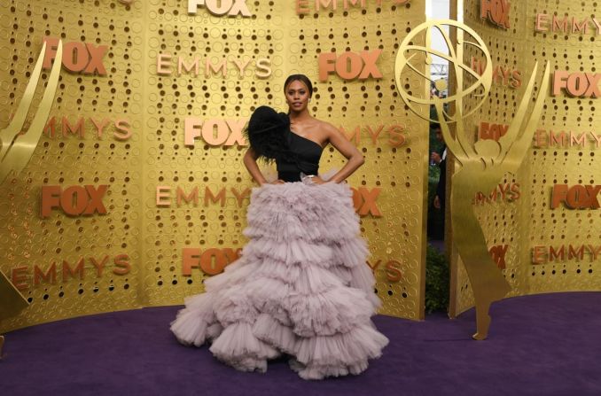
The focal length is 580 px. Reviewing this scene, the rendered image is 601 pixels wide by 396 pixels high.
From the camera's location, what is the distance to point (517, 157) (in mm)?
4387

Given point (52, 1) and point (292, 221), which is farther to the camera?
point (52, 1)

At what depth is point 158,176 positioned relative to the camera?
206 inches

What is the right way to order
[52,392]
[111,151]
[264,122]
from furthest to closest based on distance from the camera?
1. [111,151]
2. [264,122]
3. [52,392]

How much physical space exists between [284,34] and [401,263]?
2316 millimetres

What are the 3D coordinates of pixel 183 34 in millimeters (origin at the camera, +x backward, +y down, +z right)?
(-5203, -1467, -1057)

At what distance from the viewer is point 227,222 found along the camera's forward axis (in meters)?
5.44

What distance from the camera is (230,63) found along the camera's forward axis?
5.32m

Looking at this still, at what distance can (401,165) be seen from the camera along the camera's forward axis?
16.3 feet

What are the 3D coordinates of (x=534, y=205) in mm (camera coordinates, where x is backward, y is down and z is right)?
(-5895, 72, 2389)

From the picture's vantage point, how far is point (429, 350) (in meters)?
4.11

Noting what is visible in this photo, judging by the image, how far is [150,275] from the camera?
5.26 m

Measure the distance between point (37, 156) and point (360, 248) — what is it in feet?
8.68

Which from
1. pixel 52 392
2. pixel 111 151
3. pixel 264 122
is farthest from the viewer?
pixel 111 151

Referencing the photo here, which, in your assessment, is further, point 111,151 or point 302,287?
point 111,151

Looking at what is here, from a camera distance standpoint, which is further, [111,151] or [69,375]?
[111,151]

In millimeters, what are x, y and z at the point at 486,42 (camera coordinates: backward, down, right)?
(-5262, -1419, 1689)

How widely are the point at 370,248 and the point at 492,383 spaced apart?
184 centimetres

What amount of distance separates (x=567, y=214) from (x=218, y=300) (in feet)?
13.2

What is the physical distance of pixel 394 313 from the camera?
16.4ft

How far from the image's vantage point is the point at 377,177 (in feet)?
16.7

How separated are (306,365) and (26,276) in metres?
2.40

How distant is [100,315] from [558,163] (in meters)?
4.70
